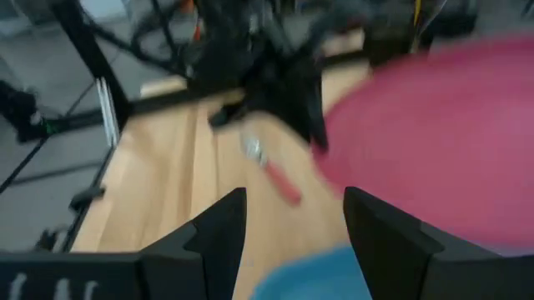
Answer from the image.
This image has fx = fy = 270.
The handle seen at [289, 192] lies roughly 29.4 centimeters from the fingertips.
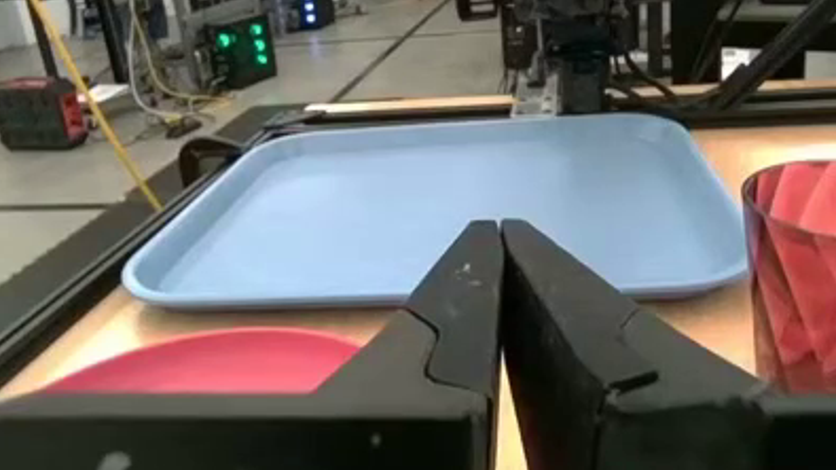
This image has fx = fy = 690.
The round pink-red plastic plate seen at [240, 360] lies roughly 31.6 centimeters from the fingertips.
